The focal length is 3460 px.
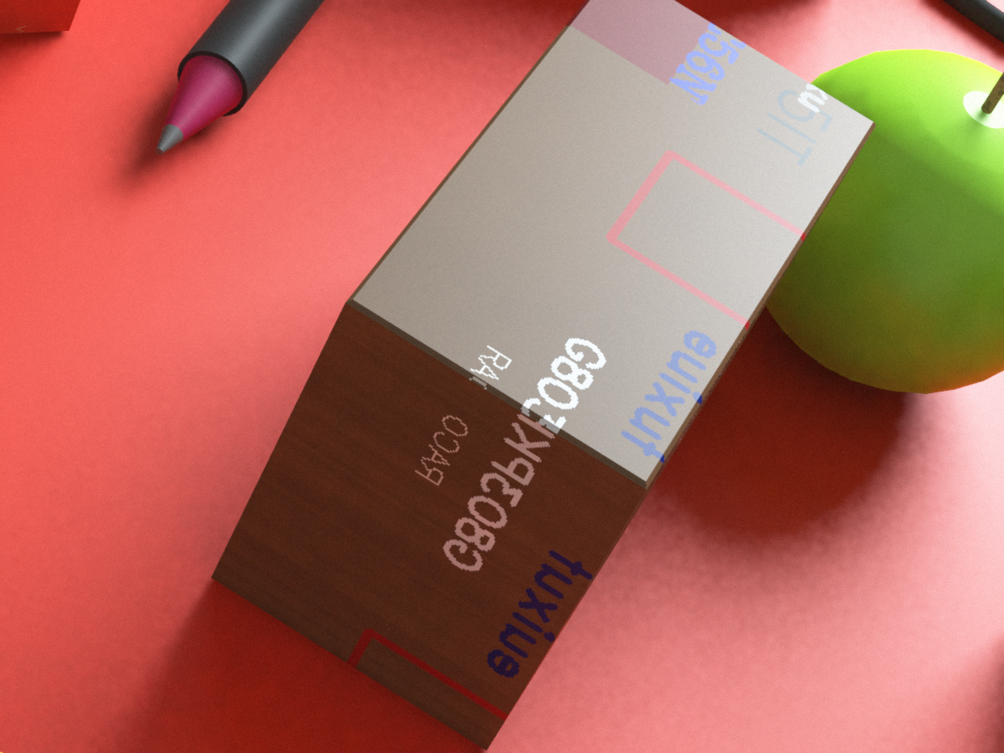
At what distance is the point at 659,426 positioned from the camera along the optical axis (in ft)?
1.922

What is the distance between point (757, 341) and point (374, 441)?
15.6 centimetres

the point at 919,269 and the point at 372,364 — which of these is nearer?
the point at 372,364

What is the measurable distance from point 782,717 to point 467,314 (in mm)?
121

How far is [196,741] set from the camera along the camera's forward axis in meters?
0.606

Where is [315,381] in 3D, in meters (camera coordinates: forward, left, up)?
(0.592, 0.032, -0.001)

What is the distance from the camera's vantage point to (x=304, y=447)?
23.71 inches

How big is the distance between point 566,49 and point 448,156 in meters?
0.093

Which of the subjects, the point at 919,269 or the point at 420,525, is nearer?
the point at 420,525

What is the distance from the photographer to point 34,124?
694mm

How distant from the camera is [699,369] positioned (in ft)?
1.964

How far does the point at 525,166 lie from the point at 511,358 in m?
0.049

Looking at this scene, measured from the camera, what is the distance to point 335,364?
58.8 cm

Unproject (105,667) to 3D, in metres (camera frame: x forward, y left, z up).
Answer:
(0.610, 0.070, -0.051)

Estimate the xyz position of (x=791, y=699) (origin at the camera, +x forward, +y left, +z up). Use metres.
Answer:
(0.664, -0.056, -0.062)

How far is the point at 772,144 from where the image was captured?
647 millimetres

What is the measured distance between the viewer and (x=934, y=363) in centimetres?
70.0

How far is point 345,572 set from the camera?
616 millimetres

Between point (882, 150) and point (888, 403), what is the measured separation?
0.066 meters

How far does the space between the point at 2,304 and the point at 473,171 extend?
0.104m
